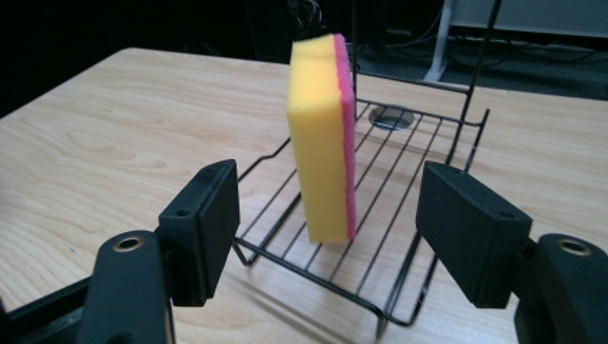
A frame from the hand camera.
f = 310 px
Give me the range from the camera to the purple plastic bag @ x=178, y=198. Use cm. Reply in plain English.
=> I can't tell, because I don't see any purple plastic bag.
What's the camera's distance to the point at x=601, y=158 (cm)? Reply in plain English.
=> About 27.0 cm.
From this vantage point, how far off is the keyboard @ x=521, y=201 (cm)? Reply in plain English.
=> This photo doesn't show any keyboard.
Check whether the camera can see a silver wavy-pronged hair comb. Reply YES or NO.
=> NO.
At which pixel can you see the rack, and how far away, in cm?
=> x=400, y=187, 27.6 cm
